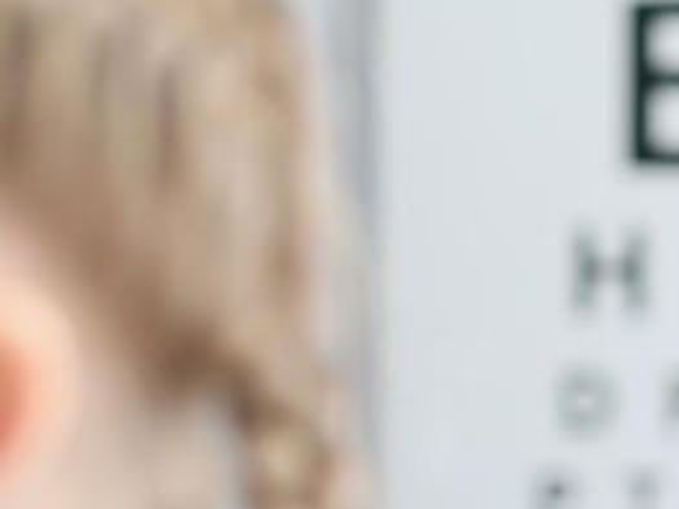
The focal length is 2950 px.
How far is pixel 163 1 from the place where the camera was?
0.50m

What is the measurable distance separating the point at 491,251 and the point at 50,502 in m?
2.42

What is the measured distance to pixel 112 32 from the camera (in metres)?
0.49

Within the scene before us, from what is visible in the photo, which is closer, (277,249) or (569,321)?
(277,249)

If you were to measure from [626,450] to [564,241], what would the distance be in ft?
0.72

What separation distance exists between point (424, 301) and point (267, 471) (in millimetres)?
2401

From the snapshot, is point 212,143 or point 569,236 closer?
point 212,143

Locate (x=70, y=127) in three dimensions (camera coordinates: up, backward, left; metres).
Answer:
(0.02, -0.48, 0.04)

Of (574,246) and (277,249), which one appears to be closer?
(277,249)

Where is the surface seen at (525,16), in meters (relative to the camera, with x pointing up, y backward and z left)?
(0.23, -2.88, -0.18)

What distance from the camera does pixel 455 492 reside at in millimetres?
2946

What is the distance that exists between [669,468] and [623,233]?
0.79 feet

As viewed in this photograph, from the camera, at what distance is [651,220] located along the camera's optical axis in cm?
290

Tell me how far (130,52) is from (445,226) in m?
2.43

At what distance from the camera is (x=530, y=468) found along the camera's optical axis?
294 centimetres

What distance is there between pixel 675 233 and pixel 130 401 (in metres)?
2.42

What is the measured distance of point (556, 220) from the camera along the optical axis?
2.91 m

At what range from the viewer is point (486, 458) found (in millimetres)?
2939

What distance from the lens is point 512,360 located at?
293 centimetres

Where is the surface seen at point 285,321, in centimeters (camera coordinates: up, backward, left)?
(-1, -53, 1)

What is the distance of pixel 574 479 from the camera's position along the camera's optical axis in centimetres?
294
